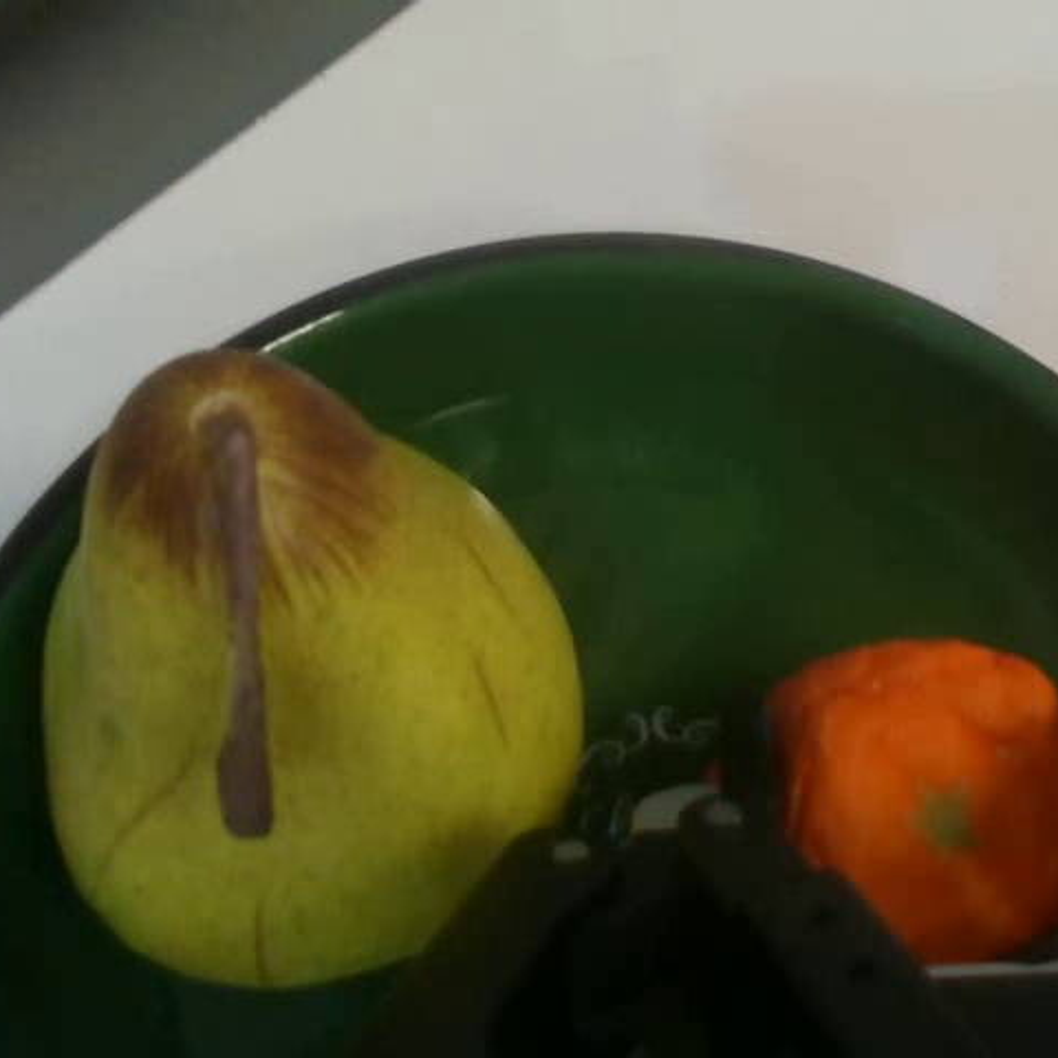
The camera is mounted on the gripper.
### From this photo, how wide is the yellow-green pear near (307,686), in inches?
Around 2.9 inches

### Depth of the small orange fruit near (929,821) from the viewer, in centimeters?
Around 16.1 centimeters

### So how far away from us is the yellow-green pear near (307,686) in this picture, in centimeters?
Around 15.0 centimeters

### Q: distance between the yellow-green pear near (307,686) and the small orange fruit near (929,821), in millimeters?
Around 75 millimeters

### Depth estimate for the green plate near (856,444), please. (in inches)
Around 9.9 inches

